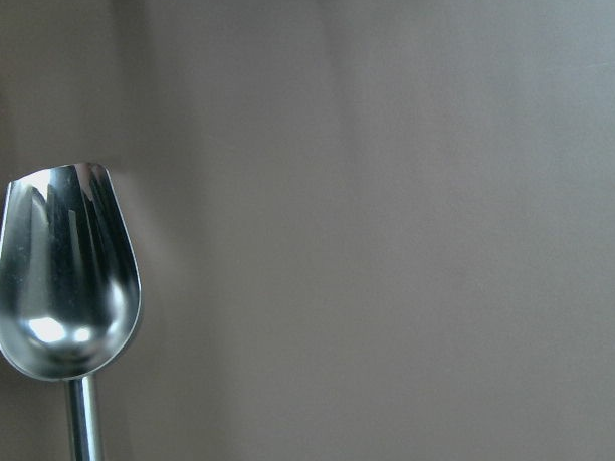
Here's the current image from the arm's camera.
camera depth of the surface at (278, 217) (cm): 34.6
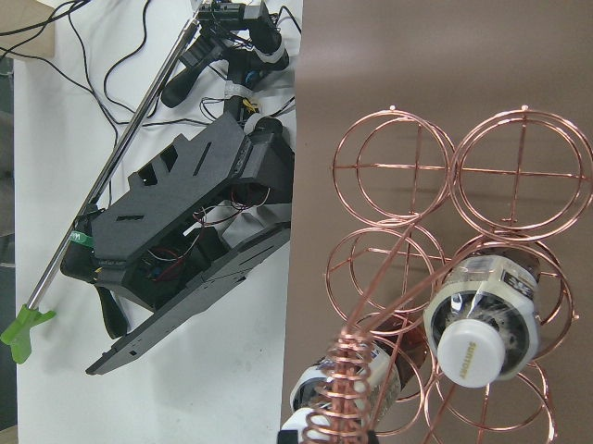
camera depth of the surface at (389, 156) (cm): 46.4
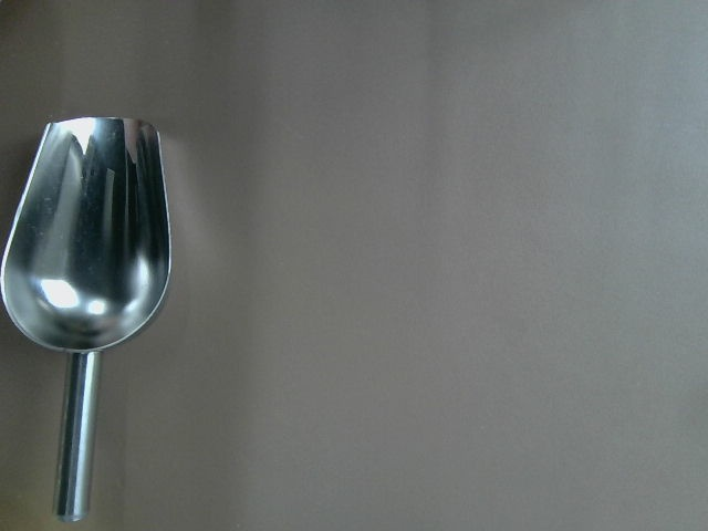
camera depth of the surface at (190, 117) (cm): 33.6
